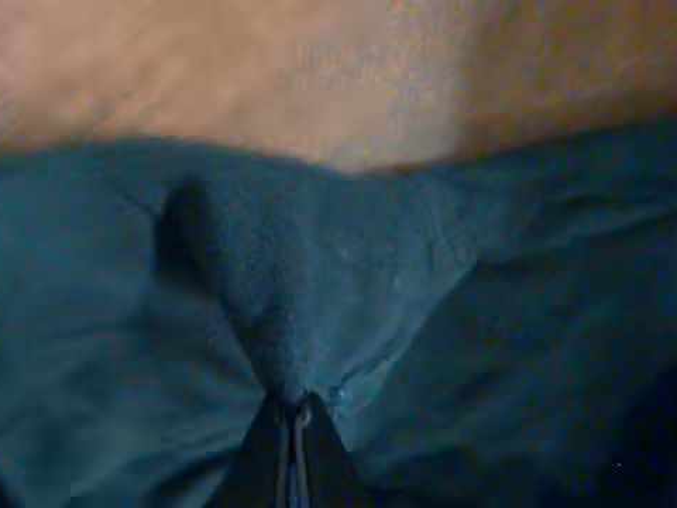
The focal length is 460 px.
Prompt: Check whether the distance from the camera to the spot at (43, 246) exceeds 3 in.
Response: Yes

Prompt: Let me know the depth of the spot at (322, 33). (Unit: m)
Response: Around 0.131 m

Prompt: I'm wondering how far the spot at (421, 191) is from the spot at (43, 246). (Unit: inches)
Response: Around 4.3 in

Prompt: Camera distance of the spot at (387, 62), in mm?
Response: Around 136 mm

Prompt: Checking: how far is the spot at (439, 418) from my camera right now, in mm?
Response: Around 160 mm

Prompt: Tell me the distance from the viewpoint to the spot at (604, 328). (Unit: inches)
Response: Around 6.9 in

